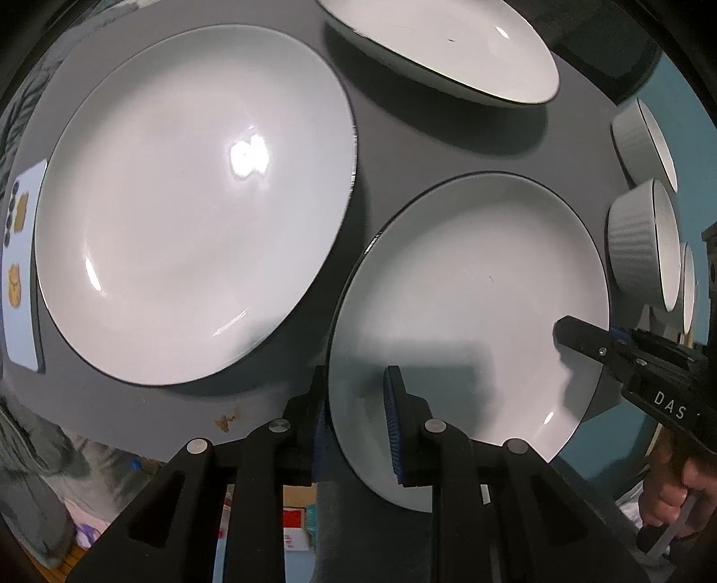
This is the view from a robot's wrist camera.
- Quick one: depth of the spot at [189, 468] (centimetres)? Number only.
= 5.5
- distance camera the white plate at [471, 323]
In centimetres, please. Number only.
= 13.8
- Give me the range from the camera to the spot at [555, 445]. In centimetres, please. Number only.
= 13.5
